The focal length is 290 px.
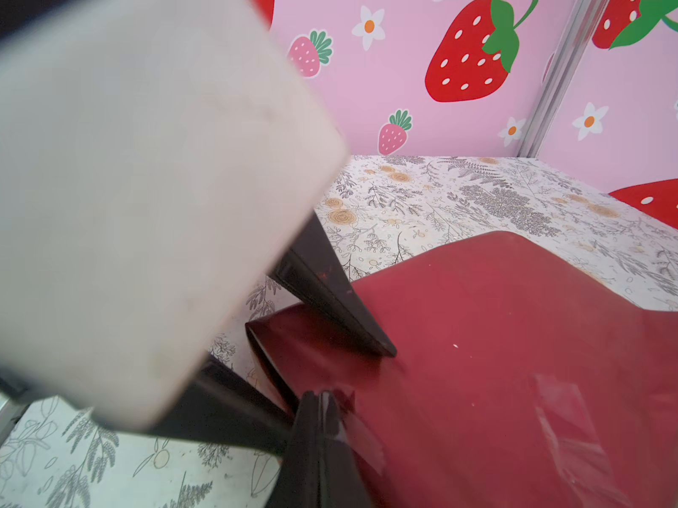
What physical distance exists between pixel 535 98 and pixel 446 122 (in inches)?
7.86

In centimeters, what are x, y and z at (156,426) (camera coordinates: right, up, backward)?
(-5.0, -4.5, -7.6)

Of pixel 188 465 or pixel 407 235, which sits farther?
pixel 407 235

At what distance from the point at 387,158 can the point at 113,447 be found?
56.0cm

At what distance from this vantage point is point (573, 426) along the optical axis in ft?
0.358

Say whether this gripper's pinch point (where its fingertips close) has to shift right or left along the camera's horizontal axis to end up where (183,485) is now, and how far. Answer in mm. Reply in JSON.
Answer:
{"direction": "left", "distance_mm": 73}

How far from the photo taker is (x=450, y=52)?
0.578 metres

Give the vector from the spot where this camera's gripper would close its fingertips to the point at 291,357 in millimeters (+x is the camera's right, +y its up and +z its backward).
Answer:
(-12, 7, -26)

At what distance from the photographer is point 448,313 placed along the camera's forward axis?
15.0 centimetres

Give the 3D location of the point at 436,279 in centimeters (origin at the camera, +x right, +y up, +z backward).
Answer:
(5.6, -1.4, -17.2)

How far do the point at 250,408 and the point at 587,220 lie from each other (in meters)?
0.526

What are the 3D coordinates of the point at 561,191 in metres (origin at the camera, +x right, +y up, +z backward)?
(0.378, 0.101, -0.517)

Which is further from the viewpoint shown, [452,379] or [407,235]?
[407,235]

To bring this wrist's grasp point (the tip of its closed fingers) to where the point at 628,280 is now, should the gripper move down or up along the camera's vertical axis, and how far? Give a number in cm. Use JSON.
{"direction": "up", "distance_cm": 2.2}

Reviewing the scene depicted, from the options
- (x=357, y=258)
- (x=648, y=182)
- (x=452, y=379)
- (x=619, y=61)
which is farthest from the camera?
(x=619, y=61)

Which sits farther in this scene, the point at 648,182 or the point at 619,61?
the point at 619,61

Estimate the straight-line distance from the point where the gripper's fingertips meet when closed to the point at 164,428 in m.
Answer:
0.045

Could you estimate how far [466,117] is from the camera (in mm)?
655

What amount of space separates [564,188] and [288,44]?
552 millimetres

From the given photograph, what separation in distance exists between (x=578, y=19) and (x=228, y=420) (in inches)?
32.84

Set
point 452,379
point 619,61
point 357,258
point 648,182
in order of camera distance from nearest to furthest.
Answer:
point 452,379 < point 357,258 < point 648,182 < point 619,61

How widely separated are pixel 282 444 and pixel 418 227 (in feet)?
1.068

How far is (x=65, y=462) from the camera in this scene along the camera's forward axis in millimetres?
146

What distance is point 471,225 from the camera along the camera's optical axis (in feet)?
1.299

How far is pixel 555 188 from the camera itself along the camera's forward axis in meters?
0.524

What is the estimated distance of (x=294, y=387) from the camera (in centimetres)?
11.1

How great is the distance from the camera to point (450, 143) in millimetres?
681
